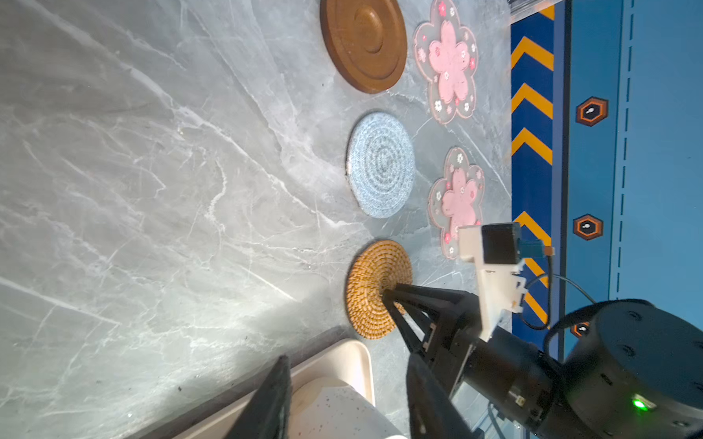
### Estimate depth: pixel x=234, y=246. In centimetres, please.
approximately 20.8 cm

### I'd like the distance from the camera to pixel x=67, y=46. In centimetres, please.
approximately 14.7 cm

### Pixel x=444, y=253 is less than 29 cm from camera, true?
no

### Guess how far pixel x=430, y=93 is from the lens. In centimetres, please.
approximately 34.9 cm

### Report the depth value at pixel x=540, y=143. In centimetres, please.
approximately 53.9 cm

### How do pixel x=586, y=227 and pixel x=631, y=405 compare, which is closer to the camera?
pixel x=631, y=405

### Straight-line distance, pixel x=67, y=46 to pixel x=234, y=246 in centimetres?
approximately 14.3 cm

